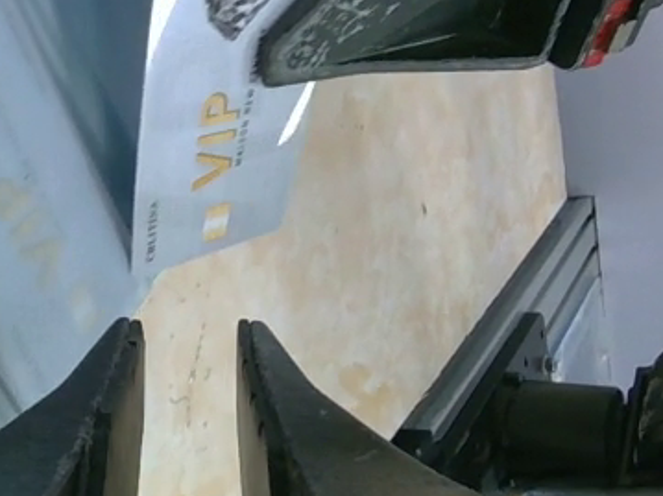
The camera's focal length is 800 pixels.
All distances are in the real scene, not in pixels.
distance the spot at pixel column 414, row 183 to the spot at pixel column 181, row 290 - 18.6 cm
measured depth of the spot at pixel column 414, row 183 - 40.0 cm
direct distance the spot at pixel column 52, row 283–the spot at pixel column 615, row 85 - 61.7 cm
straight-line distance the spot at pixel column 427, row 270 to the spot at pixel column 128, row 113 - 23.7 cm
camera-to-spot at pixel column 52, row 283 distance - 17.4 cm
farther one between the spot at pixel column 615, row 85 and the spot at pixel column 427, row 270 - the spot at pixel column 615, row 85
